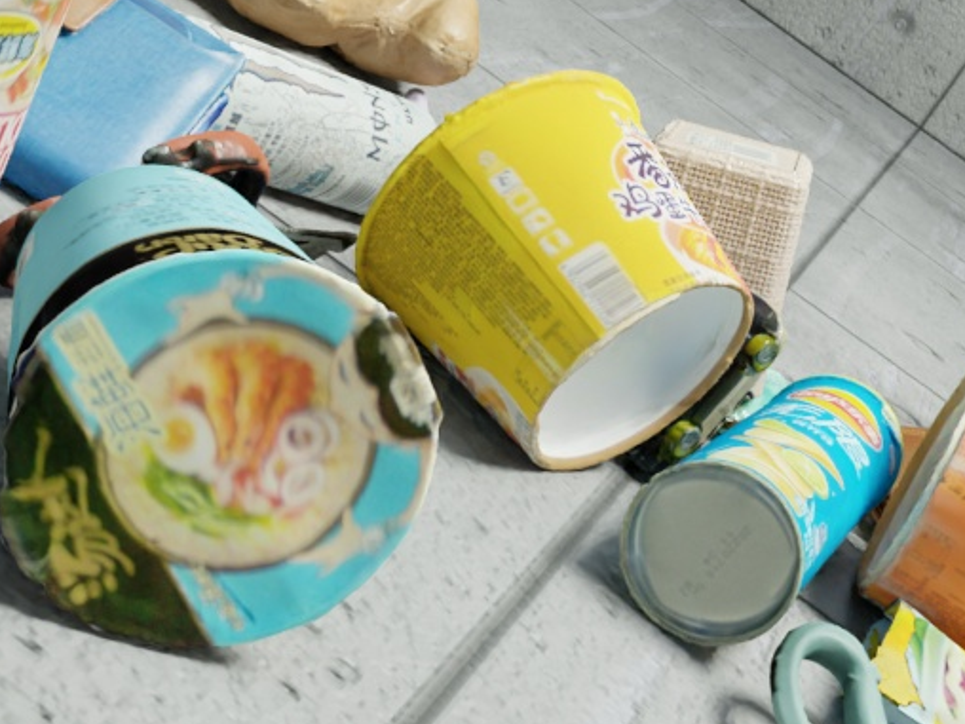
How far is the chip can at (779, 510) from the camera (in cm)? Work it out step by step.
Edge pixels: (647, 617), (873, 391)
True span across the view ≈ 13.3 cm
Span in the image = √((873 - 647)² + (617 - 391)²) = 320 px
Focal length ≈ 1740 px
Depth = focal length × true span / span in the image = 1740 × 13.3 / 320 = 72.3 cm
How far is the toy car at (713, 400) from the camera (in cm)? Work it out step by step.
Edge pixels: (777, 314), (640, 480)
True span across the view ≈ 9.3 cm
Span in the image = √((777 - 640)² + (480 - 314)²) = 215 px
Depth = focal length × true span / span in the image = 1740 × 9.3 / 215 = 75.3 cm
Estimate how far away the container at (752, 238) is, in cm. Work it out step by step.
Edge pixels: (655, 136), (782, 337)
True span across the view ≈ 11.8 cm
Span in the image = √((782 - 655)² + (337 - 136)²) = 238 px
Depth = focal length × true span / span in the image = 1740 × 11.8 / 238 = 86.3 cm
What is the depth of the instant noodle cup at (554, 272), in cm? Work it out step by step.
Edge pixels: (435, 128), (700, 400)
True span across the view ≈ 15.3 cm
Span in the image = √((700 - 435)² + (400 - 128)²) = 380 px
Depth = focal length × true span / span in the image = 1740 × 15.3 / 380 = 70.1 cm
